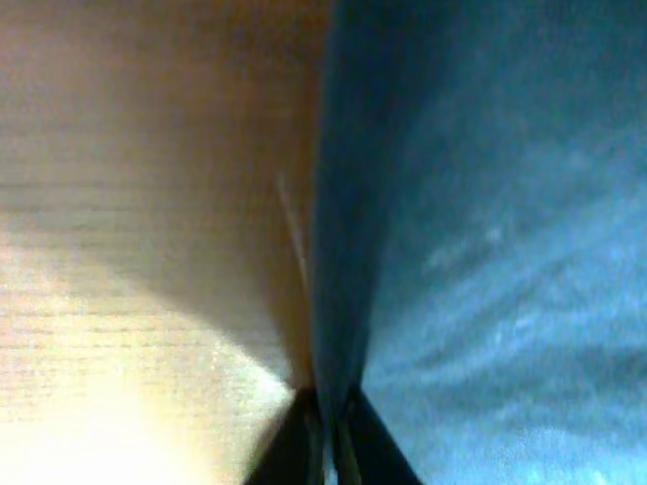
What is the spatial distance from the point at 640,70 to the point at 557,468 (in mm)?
99

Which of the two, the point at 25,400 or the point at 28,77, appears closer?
the point at 28,77

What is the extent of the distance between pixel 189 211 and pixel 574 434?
0.11 meters

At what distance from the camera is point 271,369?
0.09 metres

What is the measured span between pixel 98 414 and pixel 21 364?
0.02m

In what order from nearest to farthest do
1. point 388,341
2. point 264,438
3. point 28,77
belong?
point 28,77 → point 388,341 → point 264,438

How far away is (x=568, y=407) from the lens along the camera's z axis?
10.9cm

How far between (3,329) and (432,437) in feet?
0.29

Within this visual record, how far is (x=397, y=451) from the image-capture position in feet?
0.21

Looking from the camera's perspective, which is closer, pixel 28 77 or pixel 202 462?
pixel 28 77

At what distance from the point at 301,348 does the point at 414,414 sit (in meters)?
0.03

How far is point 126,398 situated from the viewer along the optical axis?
98mm

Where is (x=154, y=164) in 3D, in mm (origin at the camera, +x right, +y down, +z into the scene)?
(-22, -10, 62)

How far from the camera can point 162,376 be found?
9.4 centimetres

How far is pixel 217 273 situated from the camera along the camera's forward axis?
0.07 m

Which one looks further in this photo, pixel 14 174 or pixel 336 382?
pixel 336 382

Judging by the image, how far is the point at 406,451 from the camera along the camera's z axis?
11.0 centimetres

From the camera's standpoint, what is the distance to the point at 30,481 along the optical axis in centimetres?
11.8

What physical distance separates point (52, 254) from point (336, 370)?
5.3cm

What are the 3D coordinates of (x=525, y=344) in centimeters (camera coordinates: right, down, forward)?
(4.1, 2.1, 9.7)

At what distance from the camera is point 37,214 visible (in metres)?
0.07

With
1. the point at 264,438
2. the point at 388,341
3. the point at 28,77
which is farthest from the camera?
the point at 264,438

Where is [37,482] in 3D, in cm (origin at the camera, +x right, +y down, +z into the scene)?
(-7.1, 6.0, 11.9)
